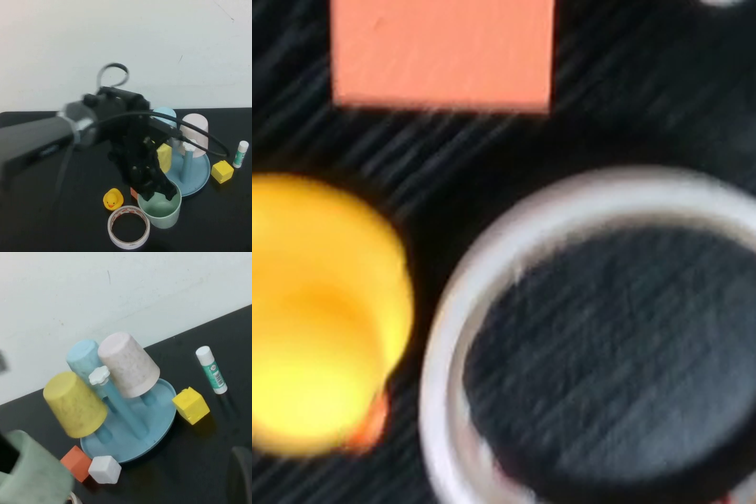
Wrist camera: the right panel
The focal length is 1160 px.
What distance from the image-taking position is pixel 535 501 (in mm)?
263

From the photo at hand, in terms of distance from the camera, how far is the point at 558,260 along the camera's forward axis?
259 millimetres

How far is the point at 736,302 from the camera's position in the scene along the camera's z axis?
26.1cm

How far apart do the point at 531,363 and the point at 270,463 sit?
61 mm

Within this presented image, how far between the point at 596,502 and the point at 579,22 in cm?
10.9

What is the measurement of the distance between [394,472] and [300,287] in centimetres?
6.0

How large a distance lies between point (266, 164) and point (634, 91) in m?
0.079

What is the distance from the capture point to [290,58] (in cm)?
24.7

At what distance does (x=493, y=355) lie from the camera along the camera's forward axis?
26.0cm

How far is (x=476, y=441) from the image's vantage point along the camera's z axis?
259 millimetres

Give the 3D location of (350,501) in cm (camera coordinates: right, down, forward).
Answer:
(-3.4, 5.6, 26.7)

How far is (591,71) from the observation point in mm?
250

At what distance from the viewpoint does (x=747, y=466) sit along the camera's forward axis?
26.7 centimetres

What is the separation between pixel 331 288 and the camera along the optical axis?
22.7 centimetres

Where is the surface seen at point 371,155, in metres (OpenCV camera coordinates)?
(-0.028, -0.020, 0.251)

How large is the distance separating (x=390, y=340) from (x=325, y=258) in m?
0.021

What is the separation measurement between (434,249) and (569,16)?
0.191ft

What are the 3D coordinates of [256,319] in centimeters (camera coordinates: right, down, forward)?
(-4.5, 1.3, 22.2)
